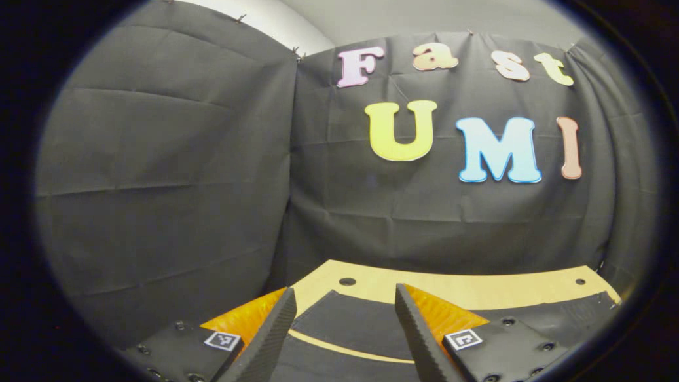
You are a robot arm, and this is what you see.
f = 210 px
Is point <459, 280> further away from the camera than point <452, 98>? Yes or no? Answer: No.
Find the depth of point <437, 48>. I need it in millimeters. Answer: Point <437, 48> sits 762 mm from the camera.
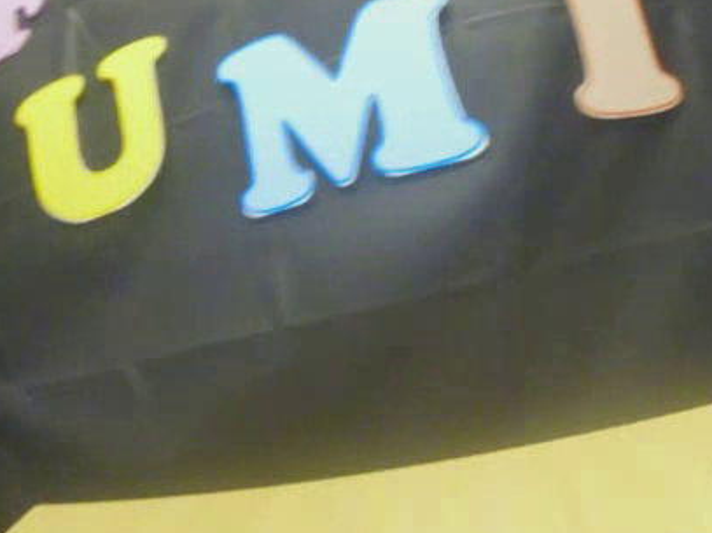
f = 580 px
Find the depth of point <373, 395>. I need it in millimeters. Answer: Point <373, 395> sits 772 mm from the camera.
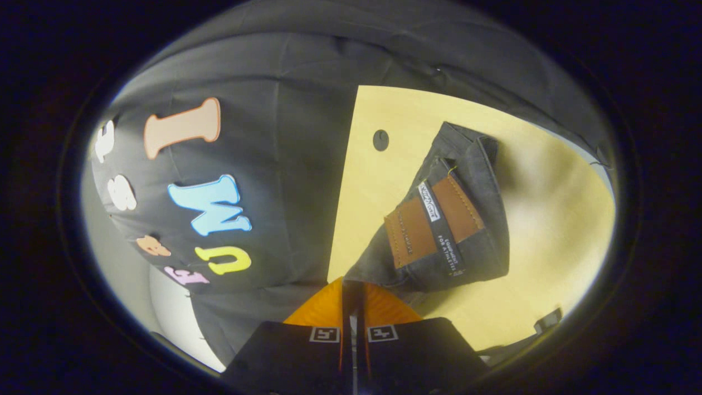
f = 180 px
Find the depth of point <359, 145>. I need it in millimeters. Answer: Point <359, 145> sits 525 mm from the camera.
